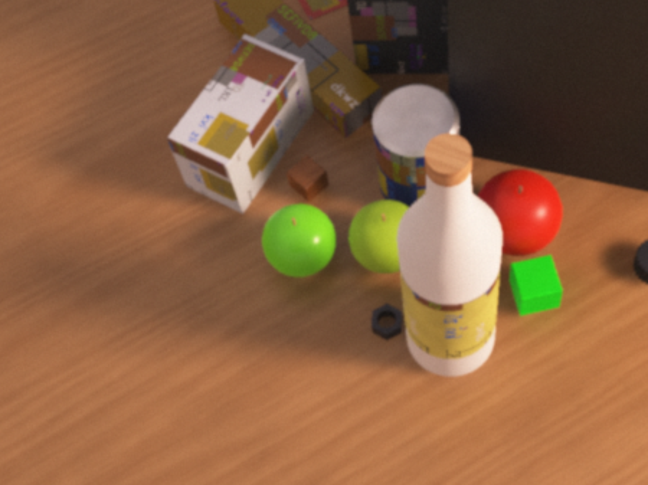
### What distance is the box near (323, 61) from the camera at? No need to be exact.
The camera is 109 cm from the box near (323, 61).

### Find the distance between the bottle near (450, 265) and the camera. No need to be exact.
Roughly 80 cm.

### Taking 60 cm as the threshold, is the surface at (205, 121) beyond it from the camera?
Yes

### The box near (323, 61) is how far from the bottle near (450, 265)? No need to be exact.
Looks like 36 cm.

### What's the distance to the block near (307, 179) from the camera position? No need to be exact.
It's roughly 105 cm from the lens.

